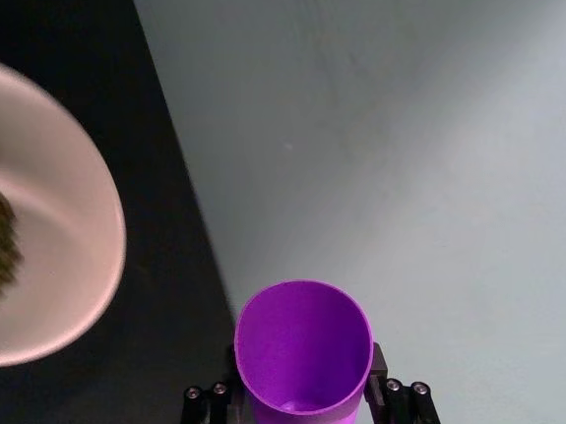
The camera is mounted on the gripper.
Depth estimate for the cup located at (304,353), please.
Options: 17.2 cm | 8.8 cm | 2.3 cm | 4.5 cm
Answer: 17.2 cm
Is the distance from the camera to the bowl located at (49,273) smaller than the distance from the camera to the surface at (19,327)?
Options: No | Yes
Answer: No
Checking: how far is the surface at (154,19) from my camera right now?
Options: 75.6 cm | 36.1 cm
Answer: 75.6 cm
please estimate depth for the surface at (434,291)
Options: 134.6 cm | 189.9 cm | 95.3 cm | 67.5 cm
Answer: 67.5 cm
Say the depth of the surface at (47,283).
Options: 21.3 cm | 10.7 cm
Answer: 21.3 cm
nearer the camera? the surface at (468,333) or the surface at (108,311)
Options: the surface at (108,311) | the surface at (468,333)
Answer: the surface at (108,311)
Estimate depth: the surface at (7,2).
Options: 28.4 cm | 55.5 cm | 14.6 cm | 7.5 cm
Answer: 28.4 cm
